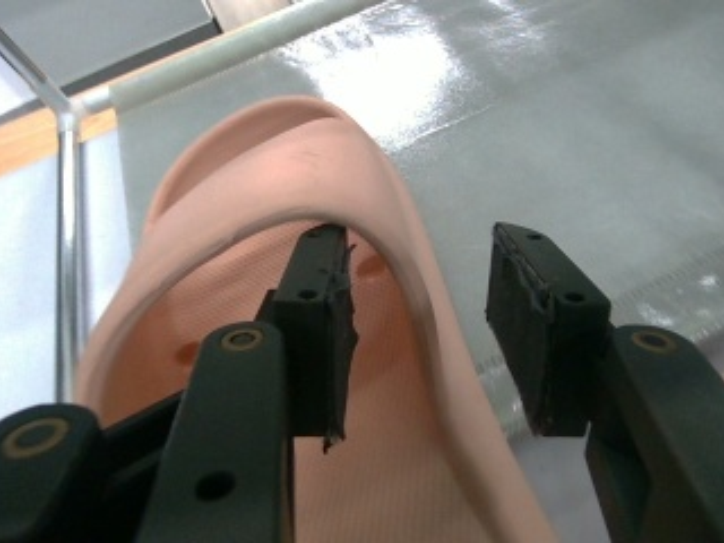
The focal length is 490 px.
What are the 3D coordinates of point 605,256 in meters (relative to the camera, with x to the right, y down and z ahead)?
(0.086, -0.005, 0.169)

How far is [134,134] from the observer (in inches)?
10.54

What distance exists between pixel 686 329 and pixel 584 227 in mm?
49

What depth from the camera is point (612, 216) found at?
17.6cm

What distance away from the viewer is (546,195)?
0.615 feet

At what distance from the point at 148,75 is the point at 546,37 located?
0.217 meters

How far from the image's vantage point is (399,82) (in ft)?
0.789

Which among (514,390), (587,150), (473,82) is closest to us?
(514,390)

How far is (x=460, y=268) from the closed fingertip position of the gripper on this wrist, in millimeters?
73

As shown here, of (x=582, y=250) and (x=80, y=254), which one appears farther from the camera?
(x=80, y=254)

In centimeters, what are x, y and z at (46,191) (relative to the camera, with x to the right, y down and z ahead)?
(-16.2, -4.1, 26.1)

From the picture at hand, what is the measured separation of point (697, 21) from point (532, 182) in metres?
0.119

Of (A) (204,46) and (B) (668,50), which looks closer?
(B) (668,50)

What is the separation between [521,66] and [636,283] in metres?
0.121

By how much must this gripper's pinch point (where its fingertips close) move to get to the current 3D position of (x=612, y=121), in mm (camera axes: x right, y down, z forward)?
(88, -65, 88)

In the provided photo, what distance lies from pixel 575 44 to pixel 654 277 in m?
0.128

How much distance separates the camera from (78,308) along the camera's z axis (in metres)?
0.215

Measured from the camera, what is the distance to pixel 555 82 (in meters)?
0.216

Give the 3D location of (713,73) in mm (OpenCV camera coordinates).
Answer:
(149, -84, 198)

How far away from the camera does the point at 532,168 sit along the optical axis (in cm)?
19.6

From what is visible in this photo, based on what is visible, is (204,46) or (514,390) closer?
(514,390)

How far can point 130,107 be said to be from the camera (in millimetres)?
281

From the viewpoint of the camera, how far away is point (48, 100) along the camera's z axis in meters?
0.278

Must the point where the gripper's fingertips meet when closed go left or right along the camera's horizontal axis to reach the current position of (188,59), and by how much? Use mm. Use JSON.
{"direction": "left", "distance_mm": 114}

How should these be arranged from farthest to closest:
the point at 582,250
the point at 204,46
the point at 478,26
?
1. the point at 204,46
2. the point at 478,26
3. the point at 582,250

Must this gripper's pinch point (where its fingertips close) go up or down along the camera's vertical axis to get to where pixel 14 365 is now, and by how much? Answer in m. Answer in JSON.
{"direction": "down", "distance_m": 0.037}

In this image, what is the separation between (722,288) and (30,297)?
274 mm
